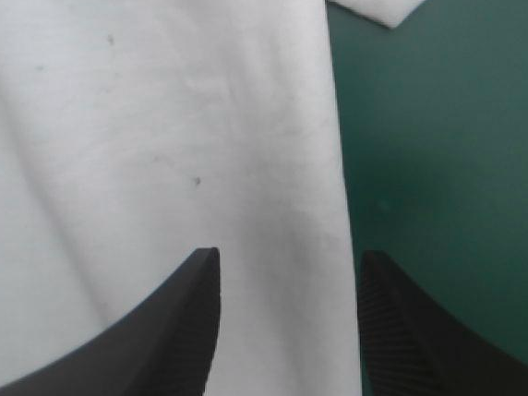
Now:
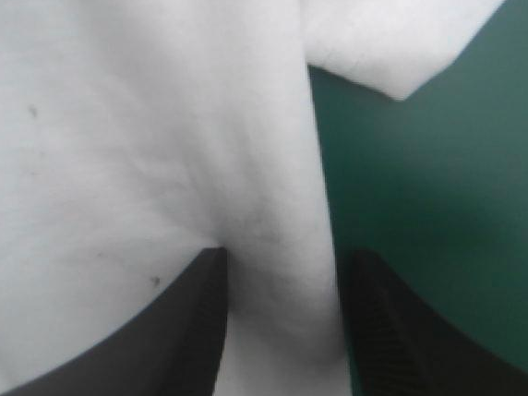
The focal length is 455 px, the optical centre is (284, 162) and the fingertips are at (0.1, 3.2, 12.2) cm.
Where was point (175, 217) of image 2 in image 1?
[215, 127]
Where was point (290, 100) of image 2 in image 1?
[311, 16]
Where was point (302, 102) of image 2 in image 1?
[320, 19]
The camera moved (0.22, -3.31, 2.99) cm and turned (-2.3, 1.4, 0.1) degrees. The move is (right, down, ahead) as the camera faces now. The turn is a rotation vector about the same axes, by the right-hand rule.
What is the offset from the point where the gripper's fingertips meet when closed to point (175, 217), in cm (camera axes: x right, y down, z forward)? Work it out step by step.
In image 1: (215, 127)
Lens distortion: small
Without the rotation = (215, 127) rotated by (2.3, -1.4, -0.1) degrees = (203, 109)
Disparity in y = 109 - 217 = -108 px
Pixels from centre = 109 - 162 = -53 px
Depth = (focal length * move down - pixels from centre * move ahead) / disparity = (455 * (-3.31) - (-53) * 2.99) / (-108) = (-1506.05 - (-158.47)) / (-108) = -1347.58 / (-108) = 12.5 cm
Right of the camera = (x - centre x) * depth / focal length = (175 - 284) * 12.5 / 455 = -3.0 cm
Down from the camera = (y - centre y) * depth / focal length = (217 - 162) * 12.5 / 455 = 1.5 cm
Offset = (right, down, depth) - fingertips = (-3.0, 1.5, 12.5) - (0.1, 3.2, 12.2) = (-3.1, -1.7, 0.3) cm
Between the fingers? maybe
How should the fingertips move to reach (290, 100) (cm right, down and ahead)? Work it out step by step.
In image 1: (311, 16)
Lens distortion: small
Without the rotation = (311, 16) rotated by (2.3, -1.4, -0.1) degrees = (300, -4)
Disparity in y = -4 - 100 = -104 px
Pixels from centre = -4 - 162 = -166 px
Depth = (focal length * move down - pixels from centre * move ahead) / disparity = (455 * (-3.31) - (-166) * 2.99) / (-104) = (-1506.05 - (-496.34)) / (-104) = -1009.71 / (-104) = 9.7 cm
Right of the camera = (x - centre x) * depth / focal length = (290 - 284) * 9.7 / 455 = 0.1 cm
Down from the camera = (y - centre y) * depth / focal length = (100 - 162) * 9.7 / 455 = -1.3 cm
Offset = (right, down, depth) - fingertips = (0.1, -1.3, 9.7) - (0.1, 3.2, 12.2) = (0.0, -4.5, -2.5) cm
Between the fingers? no
